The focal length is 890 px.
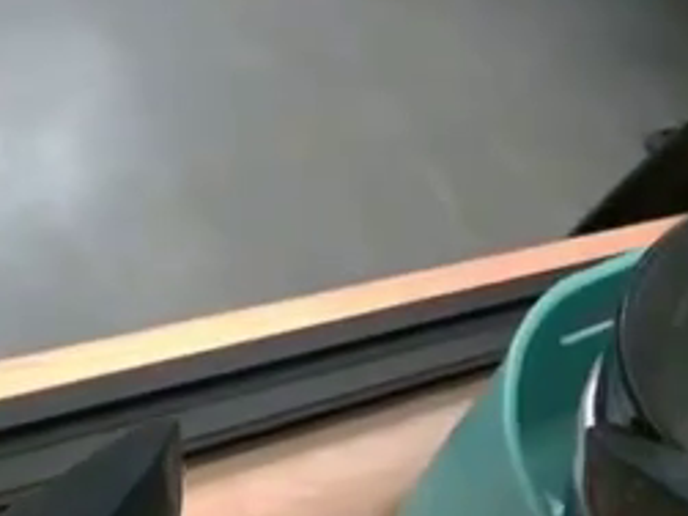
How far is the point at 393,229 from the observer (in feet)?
4.830

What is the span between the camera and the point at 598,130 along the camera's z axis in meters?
1.861

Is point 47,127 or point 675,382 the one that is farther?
point 47,127

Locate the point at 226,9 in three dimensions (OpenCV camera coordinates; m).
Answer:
(-0.218, -0.451, 1.634)

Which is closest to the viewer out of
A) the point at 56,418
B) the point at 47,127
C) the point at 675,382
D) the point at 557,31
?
the point at 675,382

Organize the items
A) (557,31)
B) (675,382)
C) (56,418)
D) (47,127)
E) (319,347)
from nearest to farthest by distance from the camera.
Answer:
1. (675,382)
2. (56,418)
3. (319,347)
4. (47,127)
5. (557,31)

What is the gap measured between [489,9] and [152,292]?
3.649 feet

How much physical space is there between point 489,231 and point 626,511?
4.862 feet

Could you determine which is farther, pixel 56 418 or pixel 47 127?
pixel 47 127

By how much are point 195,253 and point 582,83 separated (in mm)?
1029

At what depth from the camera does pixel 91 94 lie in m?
1.392

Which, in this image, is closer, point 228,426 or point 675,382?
point 675,382

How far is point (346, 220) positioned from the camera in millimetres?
1446

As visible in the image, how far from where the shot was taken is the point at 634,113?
1945mm

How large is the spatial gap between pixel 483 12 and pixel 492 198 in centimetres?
54.8

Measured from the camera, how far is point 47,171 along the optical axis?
4.176ft

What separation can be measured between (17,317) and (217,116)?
0.511m

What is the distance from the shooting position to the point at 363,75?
1678 mm

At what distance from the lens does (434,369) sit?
0.242 m

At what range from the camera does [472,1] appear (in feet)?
6.436

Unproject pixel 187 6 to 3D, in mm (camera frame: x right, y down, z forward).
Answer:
(-283, -448, 1598)

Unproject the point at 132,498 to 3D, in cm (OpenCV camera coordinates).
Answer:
(-1.9, 2.2, 7.8)

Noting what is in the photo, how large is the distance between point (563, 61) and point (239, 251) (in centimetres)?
97.6
